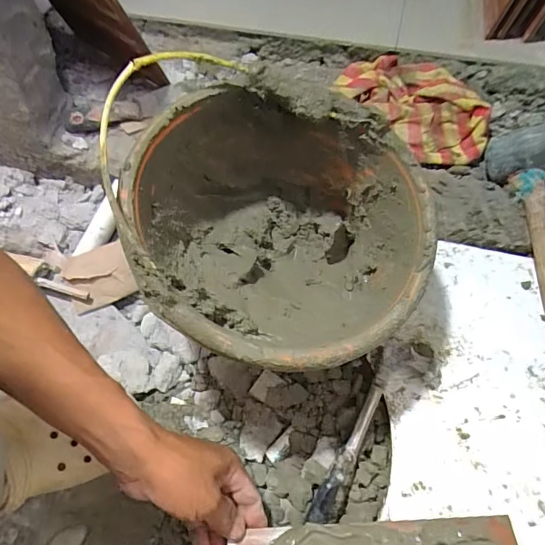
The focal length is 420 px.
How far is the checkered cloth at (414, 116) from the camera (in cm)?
61.4
